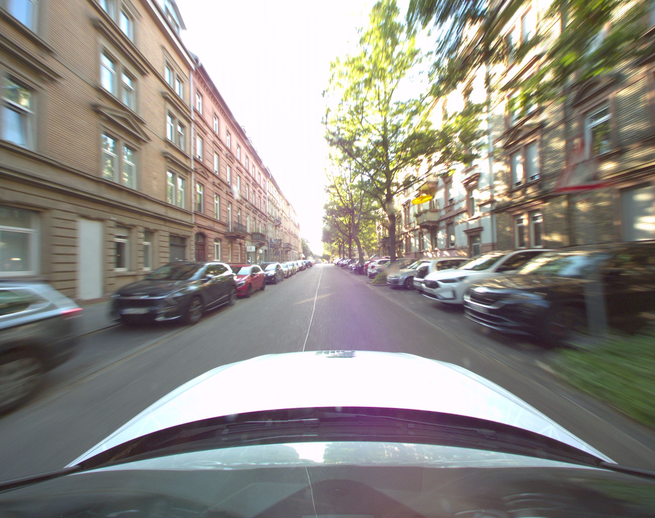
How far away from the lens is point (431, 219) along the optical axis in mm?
23198

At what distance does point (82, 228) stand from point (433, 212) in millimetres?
23358

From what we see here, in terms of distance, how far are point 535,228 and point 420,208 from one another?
624 inches

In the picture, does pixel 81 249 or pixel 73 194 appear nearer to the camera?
pixel 73 194

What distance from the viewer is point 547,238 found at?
1200cm

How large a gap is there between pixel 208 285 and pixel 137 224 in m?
7.30

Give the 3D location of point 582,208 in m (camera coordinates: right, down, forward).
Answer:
(10.71, -2.07, 10.48)

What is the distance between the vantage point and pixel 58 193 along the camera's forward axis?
8.09 metres

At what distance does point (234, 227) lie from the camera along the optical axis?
21784 mm

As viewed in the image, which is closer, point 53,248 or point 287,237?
point 53,248

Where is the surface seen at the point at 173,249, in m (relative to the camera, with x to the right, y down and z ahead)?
(-9.53, -0.50, 14.68)

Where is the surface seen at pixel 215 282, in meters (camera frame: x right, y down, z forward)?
(-3.63, 0.77, 7.62)

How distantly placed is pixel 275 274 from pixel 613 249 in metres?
15.6

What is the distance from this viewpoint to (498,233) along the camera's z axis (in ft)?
50.4

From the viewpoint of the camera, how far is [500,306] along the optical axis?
4168mm

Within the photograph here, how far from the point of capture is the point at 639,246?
4.04 m

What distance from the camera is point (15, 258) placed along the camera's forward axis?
750cm

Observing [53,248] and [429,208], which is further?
[429,208]

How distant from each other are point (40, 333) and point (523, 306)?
6.67m

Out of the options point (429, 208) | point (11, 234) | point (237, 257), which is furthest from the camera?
point (237, 257)

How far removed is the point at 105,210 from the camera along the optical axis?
979 cm

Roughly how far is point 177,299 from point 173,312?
13.2 inches

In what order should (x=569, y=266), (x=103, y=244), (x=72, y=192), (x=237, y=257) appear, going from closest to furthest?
1. (x=569, y=266)
2. (x=72, y=192)
3. (x=103, y=244)
4. (x=237, y=257)
